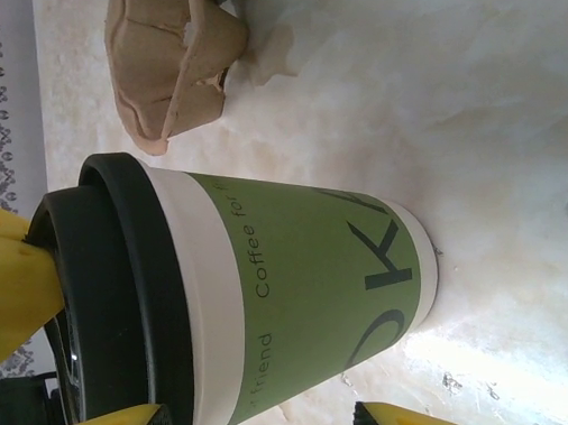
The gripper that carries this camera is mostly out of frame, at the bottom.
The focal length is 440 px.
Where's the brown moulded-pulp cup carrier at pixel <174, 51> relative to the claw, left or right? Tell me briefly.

Left!

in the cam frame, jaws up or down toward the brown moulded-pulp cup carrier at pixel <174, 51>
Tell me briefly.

Up.

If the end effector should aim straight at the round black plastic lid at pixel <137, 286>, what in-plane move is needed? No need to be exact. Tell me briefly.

I'd say 2 cm to the left and 3 cm up.

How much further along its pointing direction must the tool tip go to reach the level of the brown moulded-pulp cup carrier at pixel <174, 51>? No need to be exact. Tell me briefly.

Looks like 24 cm.

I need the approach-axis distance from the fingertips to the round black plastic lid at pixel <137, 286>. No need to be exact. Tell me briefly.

About 1 cm.

